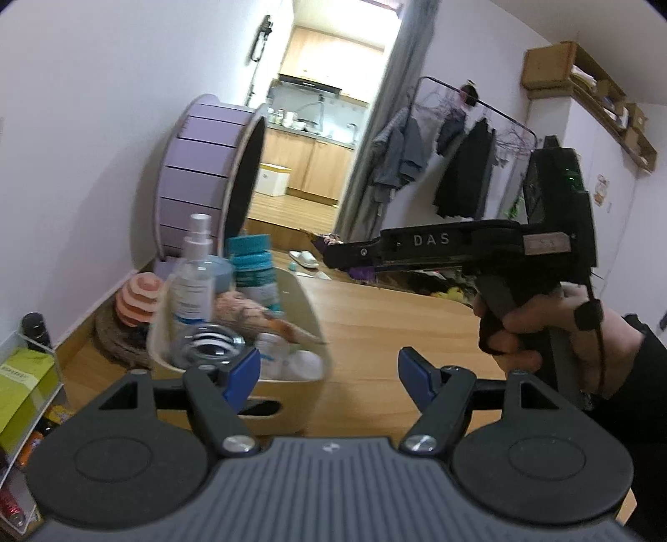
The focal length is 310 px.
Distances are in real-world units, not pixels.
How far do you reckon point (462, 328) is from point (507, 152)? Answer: 6.0 ft
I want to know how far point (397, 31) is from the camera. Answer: 5.3 ft
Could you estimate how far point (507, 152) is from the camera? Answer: 5.7 ft
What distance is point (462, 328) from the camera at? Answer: 1.7 ft
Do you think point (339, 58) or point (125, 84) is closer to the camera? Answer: point (125, 84)
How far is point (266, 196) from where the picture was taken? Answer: 9.6 ft
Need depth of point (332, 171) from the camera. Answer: 11.0 ft
